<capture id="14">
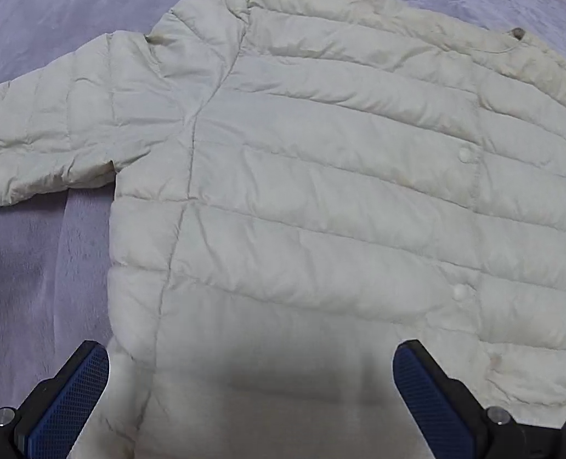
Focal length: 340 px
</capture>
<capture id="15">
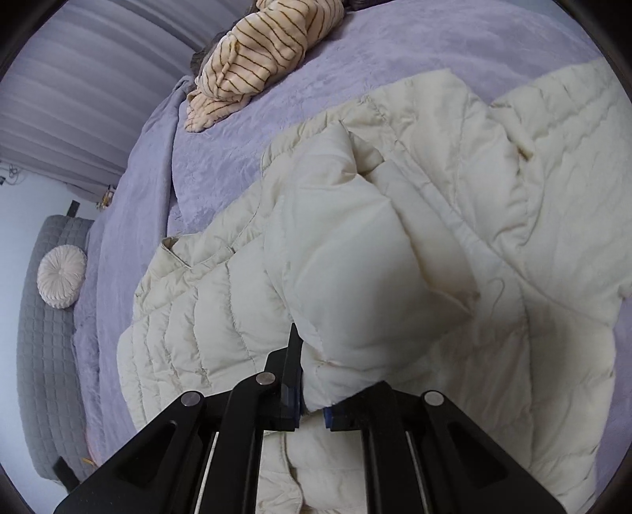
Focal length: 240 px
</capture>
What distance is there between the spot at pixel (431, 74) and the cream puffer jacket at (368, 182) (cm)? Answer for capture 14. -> About 10.6 centimetres.
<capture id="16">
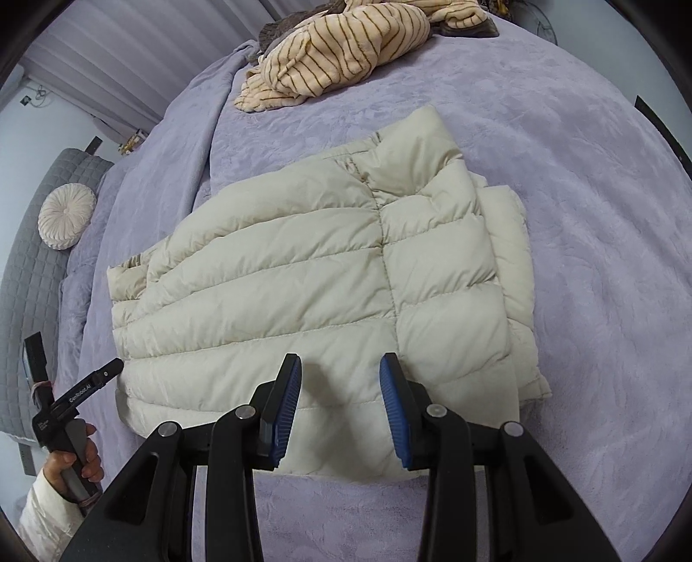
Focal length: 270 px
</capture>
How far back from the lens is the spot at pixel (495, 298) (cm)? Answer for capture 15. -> About 8.6 centimetres.
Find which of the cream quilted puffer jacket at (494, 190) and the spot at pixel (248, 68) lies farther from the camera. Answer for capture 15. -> The spot at pixel (248, 68).
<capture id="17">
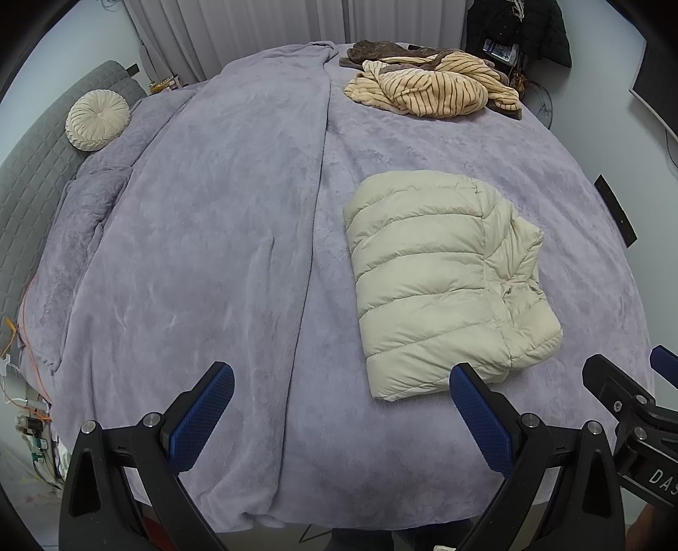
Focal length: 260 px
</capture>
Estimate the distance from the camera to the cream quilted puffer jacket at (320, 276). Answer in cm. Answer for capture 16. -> About 14.8 centimetres.
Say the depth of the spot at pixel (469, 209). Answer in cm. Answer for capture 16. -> About 14.0 centimetres.
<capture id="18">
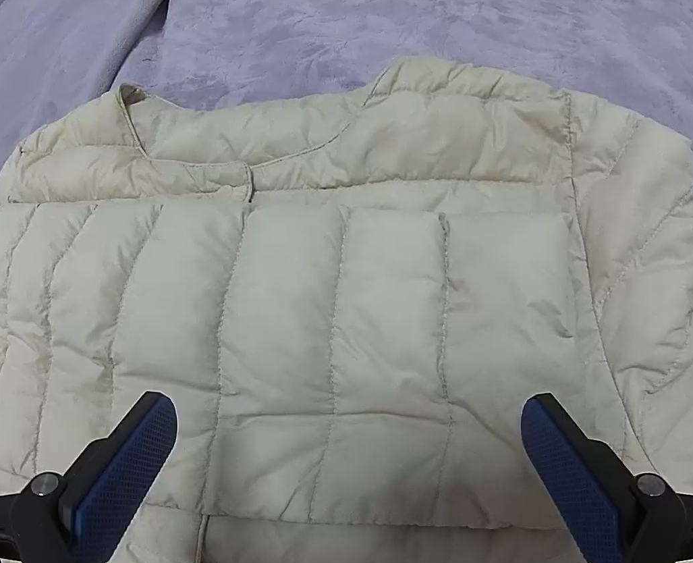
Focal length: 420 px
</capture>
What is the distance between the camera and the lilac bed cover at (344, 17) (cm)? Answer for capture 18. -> About 27.3 centimetres.
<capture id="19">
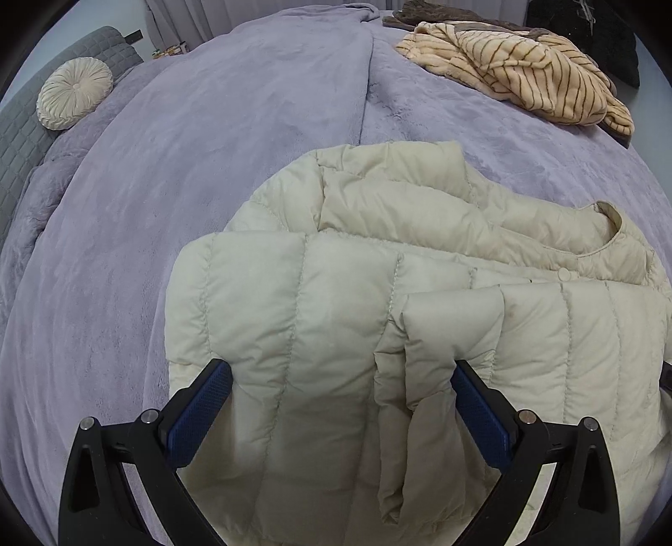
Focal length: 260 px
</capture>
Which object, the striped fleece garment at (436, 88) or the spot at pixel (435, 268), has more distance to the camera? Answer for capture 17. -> The striped fleece garment at (436, 88).
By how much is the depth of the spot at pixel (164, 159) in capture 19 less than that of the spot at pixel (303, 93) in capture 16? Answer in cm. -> 11.8 centimetres.
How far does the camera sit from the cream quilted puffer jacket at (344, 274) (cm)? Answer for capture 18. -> About 16.6 centimetres.
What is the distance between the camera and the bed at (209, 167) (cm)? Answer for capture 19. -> About 19.9 centimetres.
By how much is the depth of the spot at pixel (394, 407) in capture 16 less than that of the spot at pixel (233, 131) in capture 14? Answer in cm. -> 10.9 centimetres.
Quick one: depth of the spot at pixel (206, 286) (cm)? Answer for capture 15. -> About 17.9 centimetres.
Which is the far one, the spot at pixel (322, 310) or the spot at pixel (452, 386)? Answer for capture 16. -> The spot at pixel (322, 310).
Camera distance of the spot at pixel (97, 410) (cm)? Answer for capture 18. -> About 14.1 centimetres.
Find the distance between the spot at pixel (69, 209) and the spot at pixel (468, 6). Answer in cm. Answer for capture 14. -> About 43.3 centimetres.
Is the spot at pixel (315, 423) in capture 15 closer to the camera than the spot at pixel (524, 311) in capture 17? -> Yes.
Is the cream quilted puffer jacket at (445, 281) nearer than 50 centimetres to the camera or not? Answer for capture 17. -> Yes.
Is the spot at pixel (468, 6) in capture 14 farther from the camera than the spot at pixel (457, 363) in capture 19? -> Yes.
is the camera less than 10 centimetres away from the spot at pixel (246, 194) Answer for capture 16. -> No.
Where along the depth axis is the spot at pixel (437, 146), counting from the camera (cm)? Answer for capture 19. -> About 14.0 centimetres.
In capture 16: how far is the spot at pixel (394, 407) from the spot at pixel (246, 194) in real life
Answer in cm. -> About 17.1 centimetres.
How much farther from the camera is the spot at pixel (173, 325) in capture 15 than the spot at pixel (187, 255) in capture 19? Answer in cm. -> 6.3 centimetres.
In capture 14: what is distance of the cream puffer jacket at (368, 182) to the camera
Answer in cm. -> About 19.0 centimetres.
